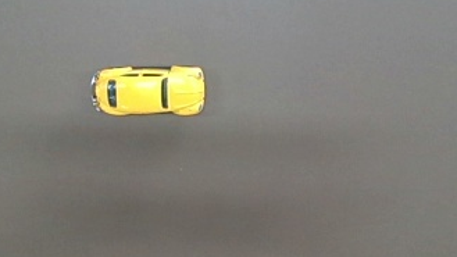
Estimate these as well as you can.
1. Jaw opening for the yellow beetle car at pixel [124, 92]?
4.4 centimetres wide.
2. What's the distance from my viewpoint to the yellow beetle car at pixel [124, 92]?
50.6 centimetres or so.
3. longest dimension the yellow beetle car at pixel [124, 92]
Probably 10.8 centimetres.
